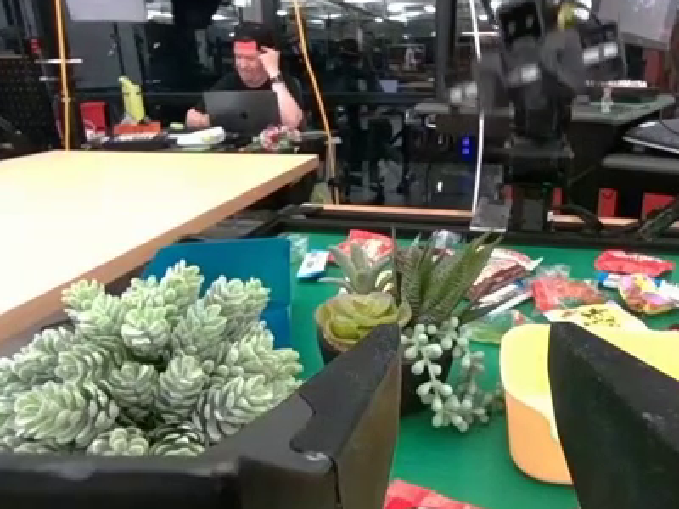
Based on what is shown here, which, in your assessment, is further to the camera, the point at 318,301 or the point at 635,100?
the point at 635,100

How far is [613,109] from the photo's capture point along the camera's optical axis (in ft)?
3.37

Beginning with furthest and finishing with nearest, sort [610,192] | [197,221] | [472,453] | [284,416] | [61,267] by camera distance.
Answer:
[610,192] > [197,221] > [61,267] > [472,453] > [284,416]

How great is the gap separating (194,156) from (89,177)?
10.26 inches

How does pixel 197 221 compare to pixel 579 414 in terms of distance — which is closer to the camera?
pixel 579 414

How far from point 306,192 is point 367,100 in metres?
1.10

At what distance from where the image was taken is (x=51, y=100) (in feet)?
7.10

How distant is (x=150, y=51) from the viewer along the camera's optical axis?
363.8 cm

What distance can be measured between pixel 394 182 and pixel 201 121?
131.4cm

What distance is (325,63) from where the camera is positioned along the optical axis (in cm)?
345.9

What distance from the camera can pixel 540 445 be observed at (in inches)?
11.76

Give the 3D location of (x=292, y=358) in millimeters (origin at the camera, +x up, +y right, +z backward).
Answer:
(-57, -24, -307)

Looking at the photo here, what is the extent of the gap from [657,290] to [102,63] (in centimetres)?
370.5

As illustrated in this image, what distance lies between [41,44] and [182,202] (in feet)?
5.57

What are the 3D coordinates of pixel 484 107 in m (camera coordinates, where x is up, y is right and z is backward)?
(0.154, 0.153, -0.564)

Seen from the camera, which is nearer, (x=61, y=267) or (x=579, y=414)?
(x=579, y=414)

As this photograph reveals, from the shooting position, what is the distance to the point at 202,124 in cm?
262.3

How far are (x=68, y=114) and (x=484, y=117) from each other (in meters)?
2.00

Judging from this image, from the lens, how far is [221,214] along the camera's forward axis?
91.4 centimetres

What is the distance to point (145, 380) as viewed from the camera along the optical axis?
234mm

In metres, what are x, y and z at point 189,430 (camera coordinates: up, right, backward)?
(-0.070, -0.059, -0.228)

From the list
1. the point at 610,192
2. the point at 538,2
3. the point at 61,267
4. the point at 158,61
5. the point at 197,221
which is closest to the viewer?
the point at 538,2

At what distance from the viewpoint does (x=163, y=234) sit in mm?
777
